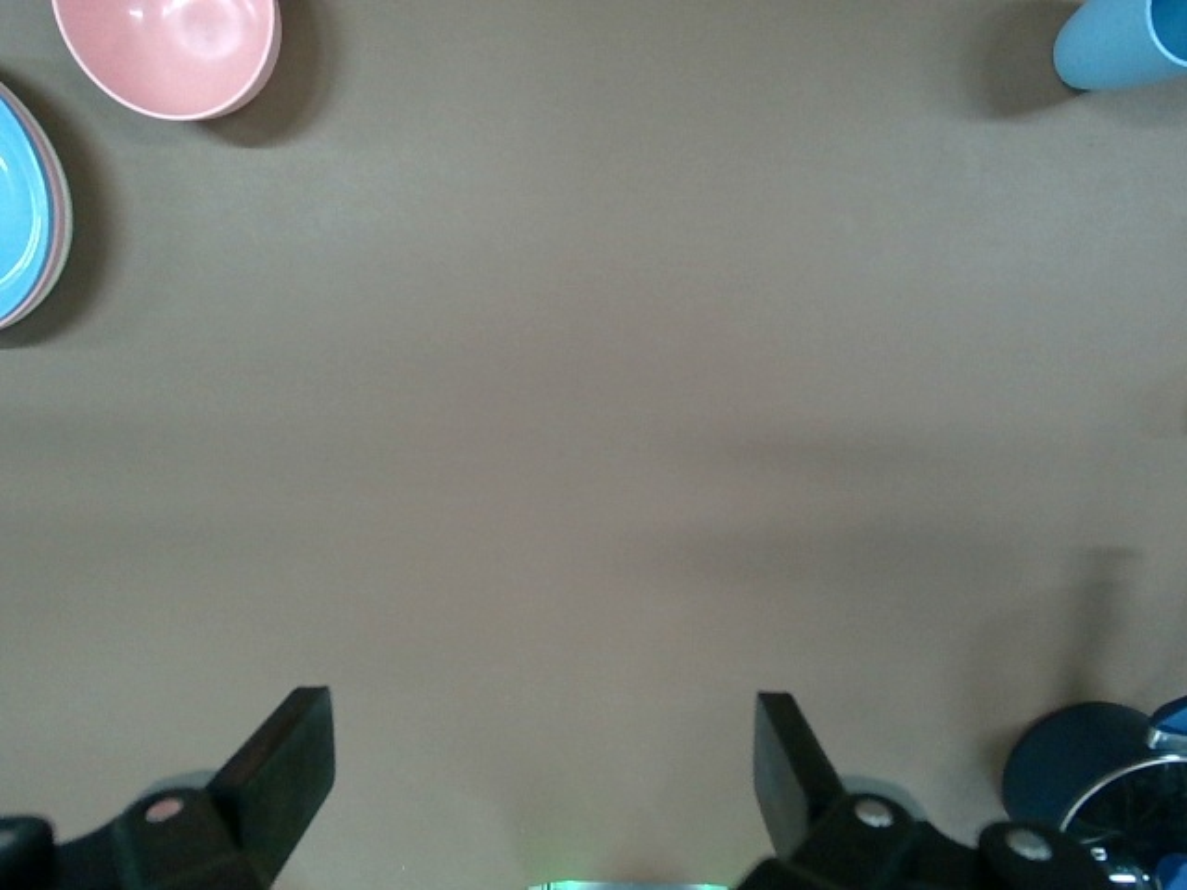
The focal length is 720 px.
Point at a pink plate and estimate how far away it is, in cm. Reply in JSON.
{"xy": [178, 60], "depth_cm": 49.1}
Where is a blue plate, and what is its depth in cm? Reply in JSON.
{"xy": [26, 217], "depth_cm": 50.1}
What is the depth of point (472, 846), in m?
0.66
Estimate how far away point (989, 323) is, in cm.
55.6
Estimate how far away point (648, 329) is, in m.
0.55
